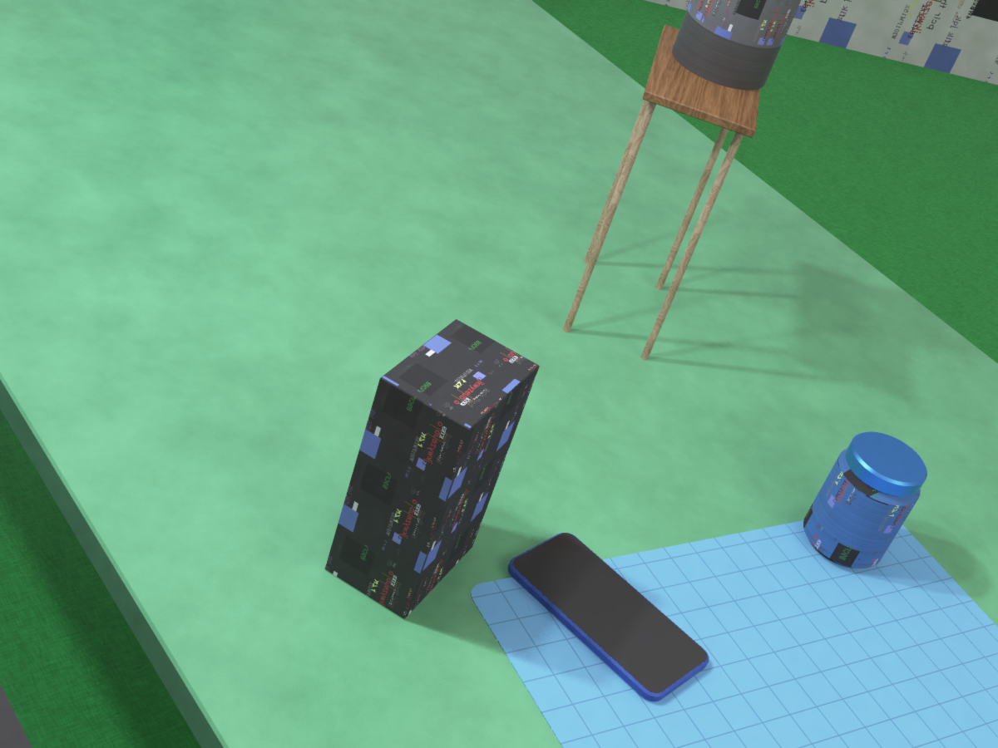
Comparing how far the jar at x=865, y=500 and pixel x=973, y=53 are from the camera, the farther is pixel x=973, y=53.
Comparing how far pixel x=471, y=447 and pixel x=344, y=482 are from the camera, the farther is pixel x=344, y=482.
Comparing how far pixel x=878, y=91 and the phone at x=609, y=616 are from the camera, the farther is pixel x=878, y=91.
Comparing how far the box at x=428, y=465 and pixel x=753, y=37 are from the camera, the farther is pixel x=753, y=37.
Pixel x=637, y=628 has a depth from the camera of 98.1 cm.
